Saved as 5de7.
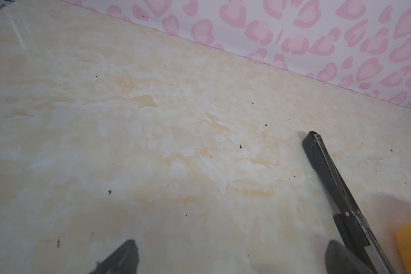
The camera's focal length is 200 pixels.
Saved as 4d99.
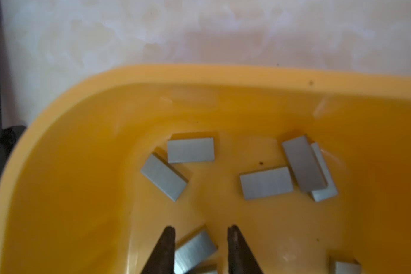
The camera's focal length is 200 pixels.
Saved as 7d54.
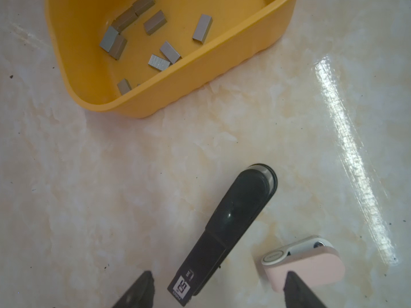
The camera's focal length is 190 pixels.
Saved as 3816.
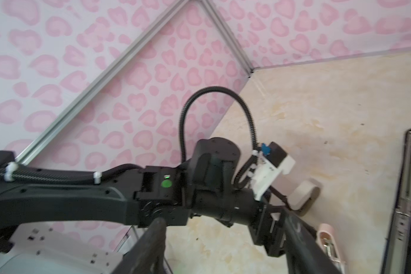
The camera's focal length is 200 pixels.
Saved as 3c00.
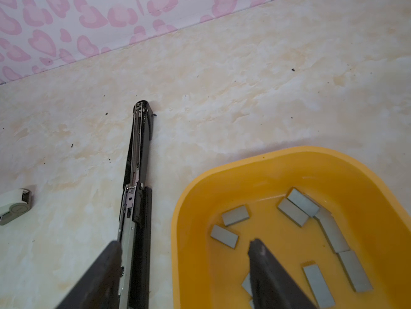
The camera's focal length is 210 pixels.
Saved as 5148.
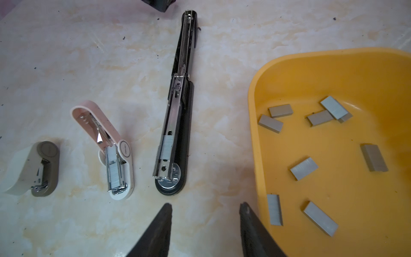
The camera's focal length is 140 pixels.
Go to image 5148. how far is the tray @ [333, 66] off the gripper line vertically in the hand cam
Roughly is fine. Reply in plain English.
In the gripper's frame, the tray @ [333, 66] sits relative to its pointing line, up or down, at 7 centimeters up.

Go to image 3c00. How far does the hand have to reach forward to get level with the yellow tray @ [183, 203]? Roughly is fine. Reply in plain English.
The remaining forward travel before the fingers are even with the yellow tray @ [183, 203] is 8 centimeters.

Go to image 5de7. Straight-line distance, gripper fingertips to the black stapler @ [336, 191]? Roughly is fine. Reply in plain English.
The distance from the fingertips to the black stapler @ [336, 191] is 27 centimeters.

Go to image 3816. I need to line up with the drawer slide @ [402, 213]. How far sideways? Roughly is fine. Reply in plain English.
The off-center distance of the drawer slide @ [402, 213] from the gripper centerline is 26 centimeters to the right.

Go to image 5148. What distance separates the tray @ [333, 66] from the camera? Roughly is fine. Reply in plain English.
Looking through the camera, the tray @ [333, 66] is about 15 centimeters away.

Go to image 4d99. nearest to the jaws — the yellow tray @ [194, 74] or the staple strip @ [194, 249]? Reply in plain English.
Between the staple strip @ [194, 249] and the yellow tray @ [194, 74], the end-of-arm tool is nearest to the staple strip.

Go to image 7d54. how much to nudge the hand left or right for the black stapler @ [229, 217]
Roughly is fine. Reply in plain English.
Measured left/right from the fingertips, the black stapler @ [229, 217] sits 1 centimeter to the right.

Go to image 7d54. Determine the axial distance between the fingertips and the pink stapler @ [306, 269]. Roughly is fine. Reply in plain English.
In the gripper's forward direction, the gap from the tips to the pink stapler @ [306, 269] measures 4 centimeters.

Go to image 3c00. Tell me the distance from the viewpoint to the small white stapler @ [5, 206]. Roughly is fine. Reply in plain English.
From the lens, the small white stapler @ [5, 206] is about 31 centimeters away.

